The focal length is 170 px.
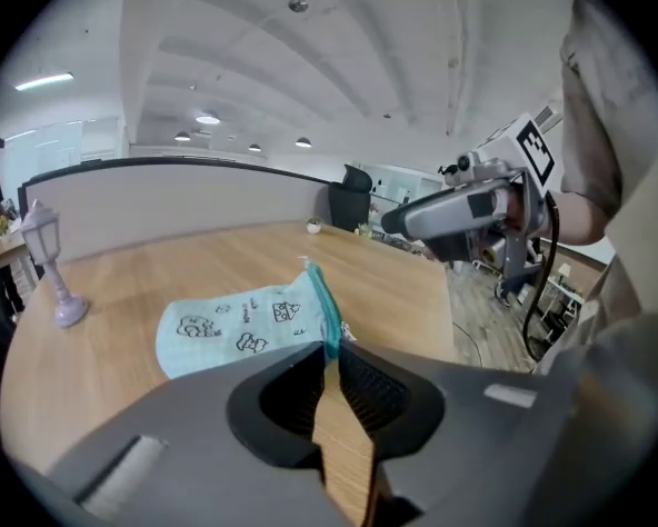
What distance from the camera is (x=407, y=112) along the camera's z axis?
11.164 feet

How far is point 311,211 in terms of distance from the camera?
104.9 centimetres

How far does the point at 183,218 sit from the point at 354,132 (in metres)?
6.208

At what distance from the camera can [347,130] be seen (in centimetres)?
481.3

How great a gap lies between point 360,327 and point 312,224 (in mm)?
539

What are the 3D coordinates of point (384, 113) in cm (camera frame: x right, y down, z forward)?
(162.7, -446.8, 385.5)

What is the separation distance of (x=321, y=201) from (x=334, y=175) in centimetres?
545.1

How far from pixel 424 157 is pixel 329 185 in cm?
519.7

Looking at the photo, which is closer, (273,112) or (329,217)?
(329,217)

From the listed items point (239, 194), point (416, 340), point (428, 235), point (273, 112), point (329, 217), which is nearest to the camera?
point (428, 235)

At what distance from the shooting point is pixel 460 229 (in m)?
0.113

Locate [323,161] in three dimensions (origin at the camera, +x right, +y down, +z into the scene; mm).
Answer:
(-193, -3756, 5614)

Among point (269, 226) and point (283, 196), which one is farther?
point (283, 196)

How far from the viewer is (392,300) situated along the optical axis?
363mm

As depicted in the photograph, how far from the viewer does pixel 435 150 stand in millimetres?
4016

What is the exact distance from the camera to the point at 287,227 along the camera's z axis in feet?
2.527

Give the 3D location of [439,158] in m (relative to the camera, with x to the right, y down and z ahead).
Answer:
(3.373, -3.219, 4.054)

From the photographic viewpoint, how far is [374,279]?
0.442 meters

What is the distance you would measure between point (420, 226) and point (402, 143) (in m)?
6.112

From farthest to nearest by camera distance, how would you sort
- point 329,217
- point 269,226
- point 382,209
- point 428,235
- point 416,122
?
point 416,122, point 382,209, point 329,217, point 269,226, point 428,235

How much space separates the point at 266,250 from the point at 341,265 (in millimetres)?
229

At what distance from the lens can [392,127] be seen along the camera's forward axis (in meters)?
4.229

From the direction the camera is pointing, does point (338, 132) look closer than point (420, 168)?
No
